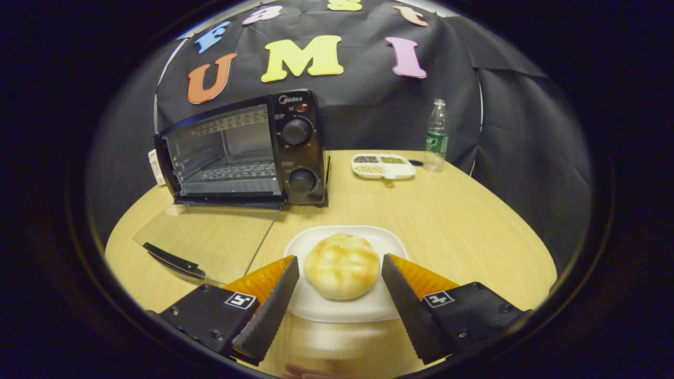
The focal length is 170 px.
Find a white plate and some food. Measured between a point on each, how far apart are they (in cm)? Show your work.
White plate: at (394, 170), depth ≈ 38.1 cm
Food: at (366, 169), depth ≈ 39.5 cm
Offset across the image ≈ 6.6 cm
Depth offset = 39.5 - 38.1 = 1.4 cm
Distance = √(offset across the image² + depth offset²) = √(6.6² + 1.4²) = 6.7 cm
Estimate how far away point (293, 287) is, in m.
0.118
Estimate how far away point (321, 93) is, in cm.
56.9
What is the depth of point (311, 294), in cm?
13.5
